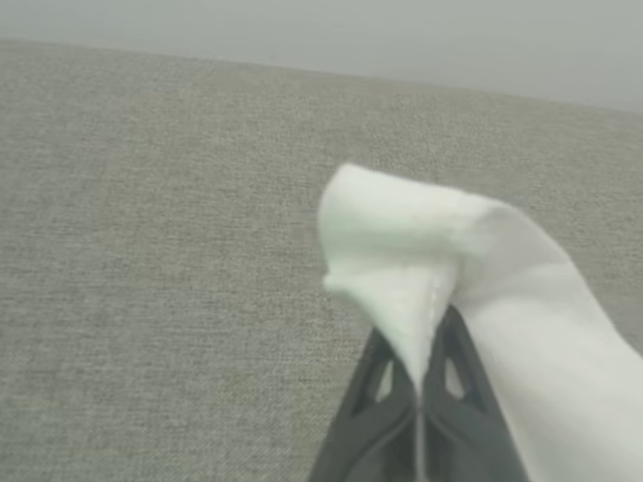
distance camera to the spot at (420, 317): 86 mm
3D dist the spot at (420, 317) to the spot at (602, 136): 282 mm
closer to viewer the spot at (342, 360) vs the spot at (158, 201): The spot at (342, 360)
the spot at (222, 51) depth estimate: 516 mm
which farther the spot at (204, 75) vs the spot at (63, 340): The spot at (204, 75)
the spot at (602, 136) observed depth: 319 mm
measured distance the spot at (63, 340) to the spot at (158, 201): 68 mm
